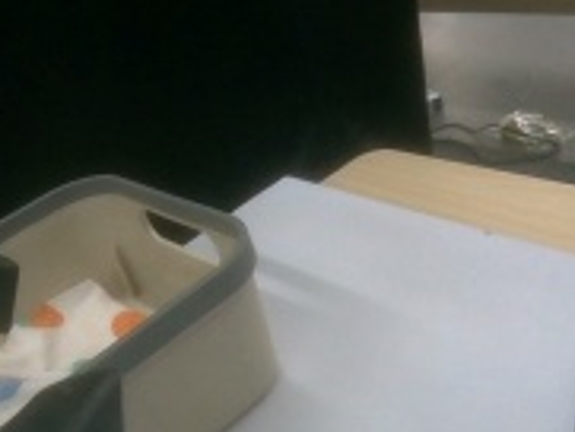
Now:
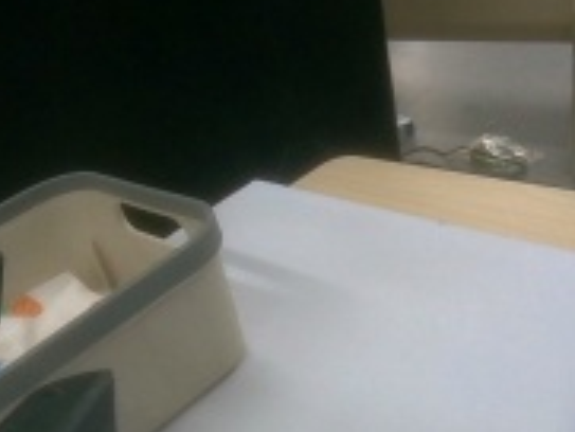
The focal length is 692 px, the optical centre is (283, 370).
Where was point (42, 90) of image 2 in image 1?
[63, 73]
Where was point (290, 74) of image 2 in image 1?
[317, 52]
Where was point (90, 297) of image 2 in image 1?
[113, 306]
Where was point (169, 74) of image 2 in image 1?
[193, 54]
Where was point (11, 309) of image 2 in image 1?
[29, 320]
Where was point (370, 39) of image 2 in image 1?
[400, 14]
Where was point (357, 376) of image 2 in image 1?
[397, 406]
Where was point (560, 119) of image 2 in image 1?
out of view
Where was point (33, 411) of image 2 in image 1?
on the gripper
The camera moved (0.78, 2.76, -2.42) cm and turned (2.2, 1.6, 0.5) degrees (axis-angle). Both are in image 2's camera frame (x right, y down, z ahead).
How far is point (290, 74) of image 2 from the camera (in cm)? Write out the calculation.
In image 1: (317, 52)
Lens distortion: small
With the camera's turn undone = (317, 52) rotated by (-2.2, -1.6, -0.5) degrees = (295, 84)
Shift in y = 84 − 74 = 10 px
Pixels from centre = 84 − 370 = -286 px
Depth = (focal length × move down − pixels from centre × move ahead) ÷ shift = (692 × 2.76 − (-286) × (-2.42)) ÷ 10 = (1909.92 − 692.12) ÷ 10 = 1217.8 ÷ 10 = 121.8 cm
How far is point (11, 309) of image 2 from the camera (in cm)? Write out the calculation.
In image 1: (29, 320)
Lens distortion: small
With the camera's turn undone = (29, 320) rotated by (-2.2, -1.6, -0.5) degrees = (7, 349)
Shift in y = 349 − 309 = 40 px
Pixels from centre = 349 − 370 = -21 px
Depth = (focal length × move down − pixels from centre × move ahead) ÷ shift = (692 × 2.76 − (-21) × (-2.42)) ÷ 40 = (1909.92 − 50.82) ÷ 40 = 1859.1 ÷ 40 = 46.5 cm
